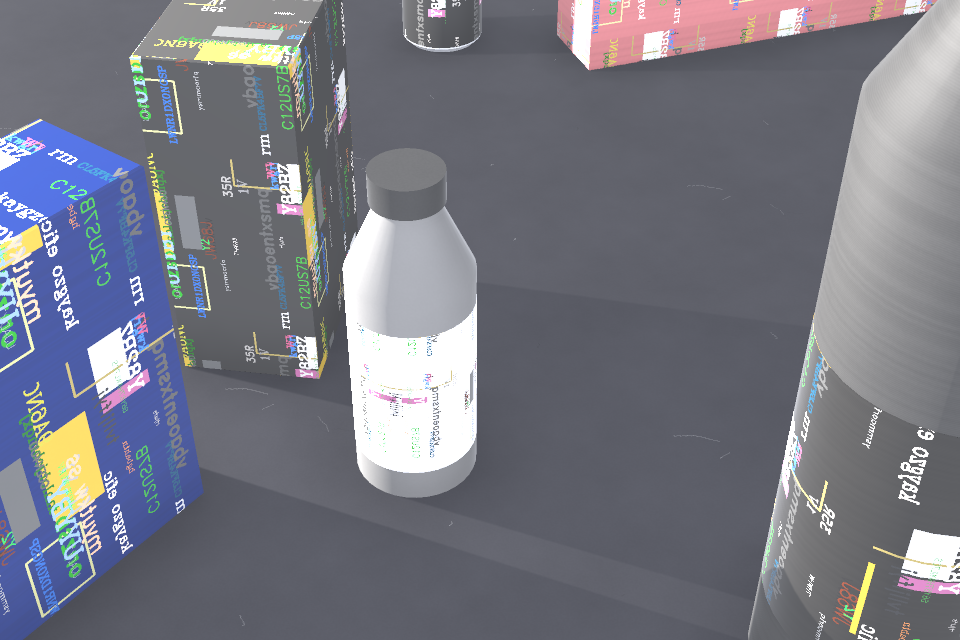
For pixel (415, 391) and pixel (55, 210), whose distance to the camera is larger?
pixel (415, 391)
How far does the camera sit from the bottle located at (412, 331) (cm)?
50.2 centimeters
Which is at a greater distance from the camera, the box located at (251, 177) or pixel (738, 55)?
pixel (738, 55)
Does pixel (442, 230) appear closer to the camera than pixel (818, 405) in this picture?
no
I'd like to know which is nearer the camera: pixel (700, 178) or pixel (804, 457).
pixel (804, 457)
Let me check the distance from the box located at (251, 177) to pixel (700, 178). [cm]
30.4 centimeters
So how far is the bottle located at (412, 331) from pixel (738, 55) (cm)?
45.9 centimeters
